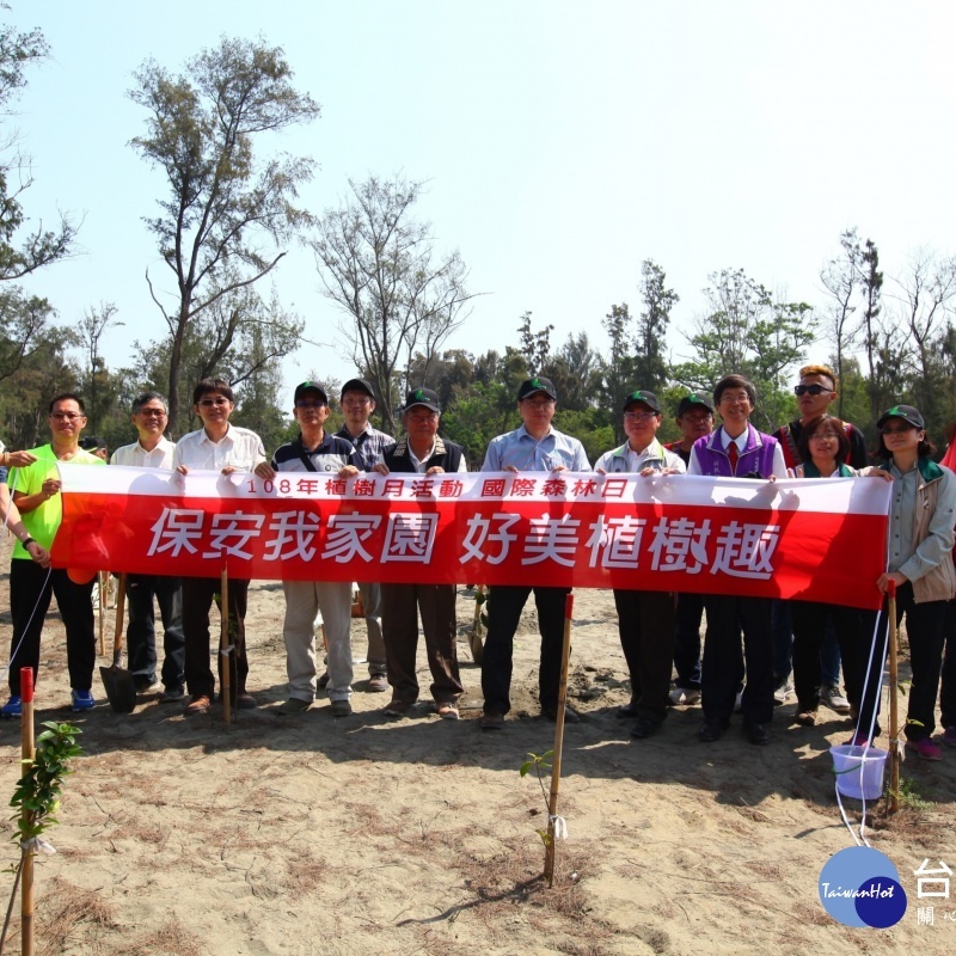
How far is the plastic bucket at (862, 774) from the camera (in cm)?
449.6
